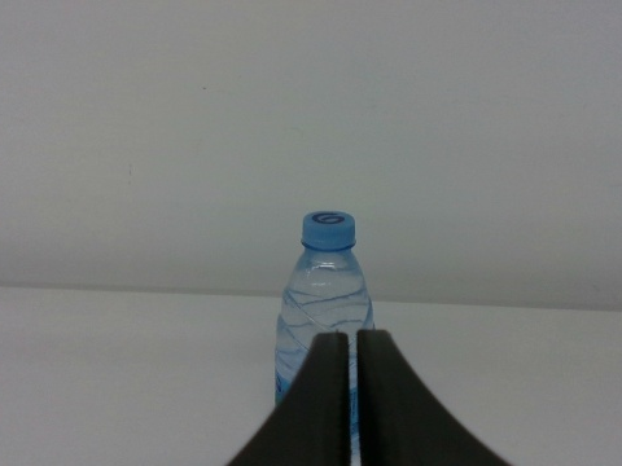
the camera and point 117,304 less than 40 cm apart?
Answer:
no
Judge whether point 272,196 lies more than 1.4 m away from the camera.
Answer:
no
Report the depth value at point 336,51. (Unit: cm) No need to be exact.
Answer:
Somewhere near 56 cm.
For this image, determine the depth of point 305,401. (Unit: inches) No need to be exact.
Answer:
Close to 3 in.
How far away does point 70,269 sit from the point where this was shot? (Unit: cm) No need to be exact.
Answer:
Roughly 67 cm.
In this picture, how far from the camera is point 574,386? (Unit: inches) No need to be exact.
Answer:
It's roughly 18 in from the lens.
